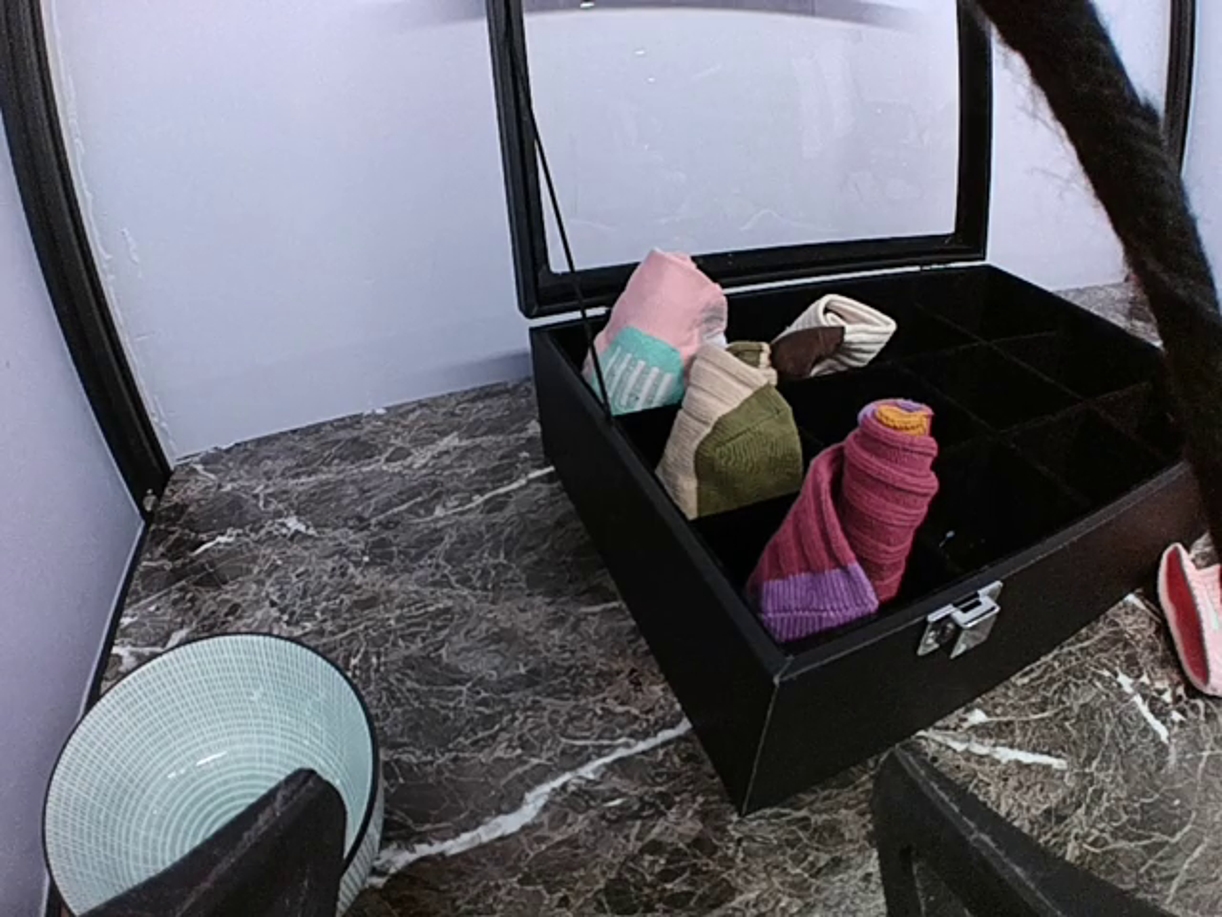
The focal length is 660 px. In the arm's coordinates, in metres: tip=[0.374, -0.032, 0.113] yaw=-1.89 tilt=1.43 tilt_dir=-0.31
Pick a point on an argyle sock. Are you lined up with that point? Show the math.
Argyle sock: at (888, 486)
Going straight down, the gripper lands: below the picture
Gap right in the picture ≈ 0.088 m
Gap up in the picture ≈ 0.108 m
Picture right, in the arm's axes = (cos(yaw), sin(yaw)) = (cos(-1.89), sin(-1.89)) = (-0.314, -0.949)
Picture up, in the arm's axes = (-sin(yaw), cos(yaw)) = (0.949, -0.314)
Move = gap right × picture right + gap up × picture up = 0.088 × (-0.314, -0.949) + 0.108 × (0.949, -0.314) = (0.075, -0.117) m
Target = tip + move = (0.374, -0.032) + (0.075, -0.117) = (0.449, -0.149) m
Length of the move = √(0.075² + (-0.117)²) = 0.139 m
Lined up (within 0.02 m)? 0.139 ≥ 0.02, so no
